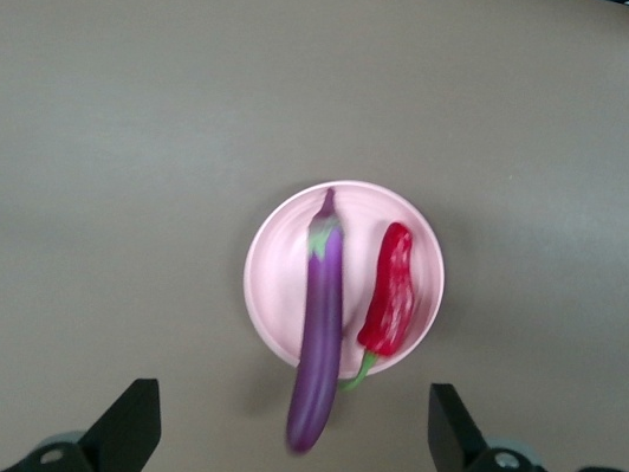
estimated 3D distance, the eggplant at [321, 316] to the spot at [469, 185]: 20.7 cm.
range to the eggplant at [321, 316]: 44.0 cm.
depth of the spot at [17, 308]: 49.1 cm.
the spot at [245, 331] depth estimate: 49.4 cm.
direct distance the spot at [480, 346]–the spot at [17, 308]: 50.0 cm.
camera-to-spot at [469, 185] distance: 47.7 cm.
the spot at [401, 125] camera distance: 47.2 cm.
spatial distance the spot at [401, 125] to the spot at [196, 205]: 22.7 cm.
